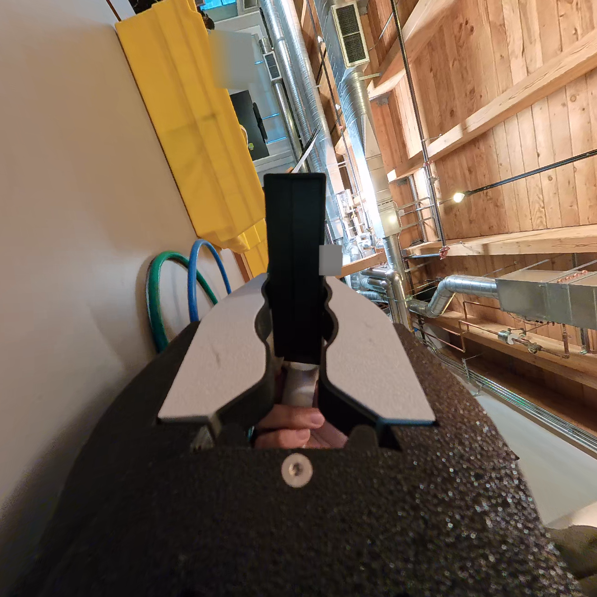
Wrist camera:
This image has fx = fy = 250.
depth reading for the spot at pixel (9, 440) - 6.4 centimetres.
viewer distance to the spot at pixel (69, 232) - 11.0 centimetres.
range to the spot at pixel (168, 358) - 7.8 centimetres.
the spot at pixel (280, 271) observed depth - 11.2 centimetres.
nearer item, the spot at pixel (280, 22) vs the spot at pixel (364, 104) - The spot at pixel (364, 104).
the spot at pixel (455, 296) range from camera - 398.3 centimetres.
